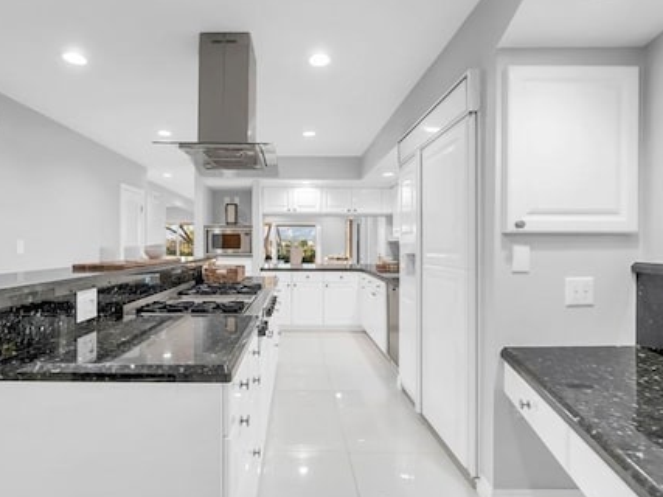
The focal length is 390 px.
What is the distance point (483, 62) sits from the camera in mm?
1958

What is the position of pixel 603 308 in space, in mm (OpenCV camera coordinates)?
(1170, 261, 1847)

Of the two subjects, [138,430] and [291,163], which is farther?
[291,163]

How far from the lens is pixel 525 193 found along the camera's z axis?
179 cm

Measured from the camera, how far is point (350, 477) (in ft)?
6.88

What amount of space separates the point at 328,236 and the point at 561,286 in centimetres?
424

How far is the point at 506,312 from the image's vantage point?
1834mm

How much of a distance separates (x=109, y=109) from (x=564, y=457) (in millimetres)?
4070

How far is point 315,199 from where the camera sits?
5690 millimetres

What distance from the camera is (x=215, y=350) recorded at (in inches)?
46.0

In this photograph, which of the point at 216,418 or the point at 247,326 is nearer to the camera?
the point at 216,418

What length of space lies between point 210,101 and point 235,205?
3.59 m

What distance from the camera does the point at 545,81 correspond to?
5.88 feet

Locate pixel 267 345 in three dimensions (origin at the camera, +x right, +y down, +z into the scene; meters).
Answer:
(-0.40, 0.59, 2.34)

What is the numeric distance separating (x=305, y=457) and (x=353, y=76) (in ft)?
8.57

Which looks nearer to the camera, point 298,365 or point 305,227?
point 298,365

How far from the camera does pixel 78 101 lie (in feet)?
10.8

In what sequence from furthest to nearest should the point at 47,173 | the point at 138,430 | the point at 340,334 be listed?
the point at 340,334 > the point at 47,173 > the point at 138,430

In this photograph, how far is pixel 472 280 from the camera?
200cm

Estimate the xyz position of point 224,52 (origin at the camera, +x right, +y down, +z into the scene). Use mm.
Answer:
(-649, -1171, 2259)

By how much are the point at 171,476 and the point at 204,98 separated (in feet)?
6.43

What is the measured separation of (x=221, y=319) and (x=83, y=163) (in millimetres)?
3891

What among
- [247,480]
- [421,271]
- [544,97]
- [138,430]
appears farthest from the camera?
[421,271]
